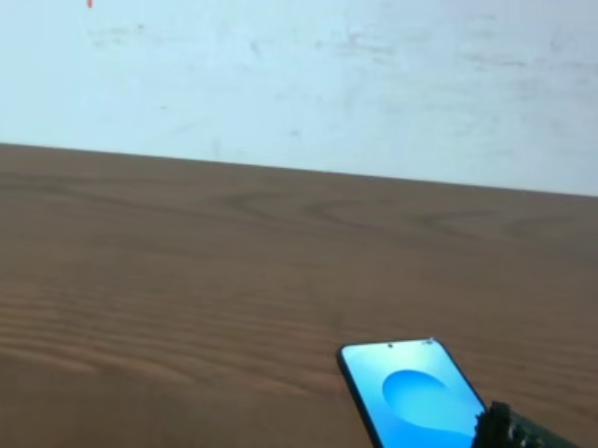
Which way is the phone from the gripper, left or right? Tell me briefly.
Right!
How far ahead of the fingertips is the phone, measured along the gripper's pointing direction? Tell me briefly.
About 165 mm along the axis.
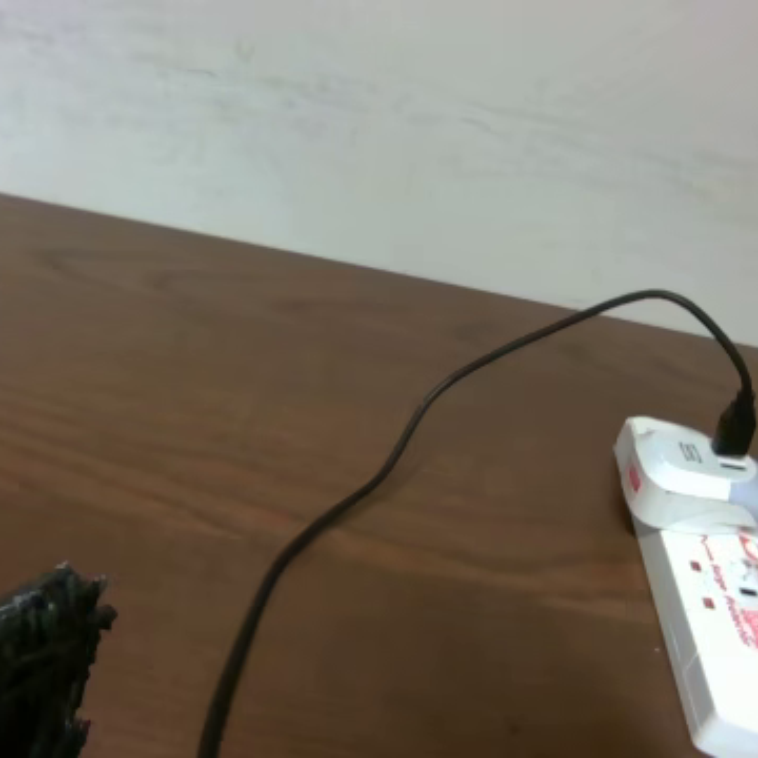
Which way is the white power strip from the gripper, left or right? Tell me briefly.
Right!
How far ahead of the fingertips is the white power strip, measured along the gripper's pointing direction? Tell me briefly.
About 203 mm along the axis.
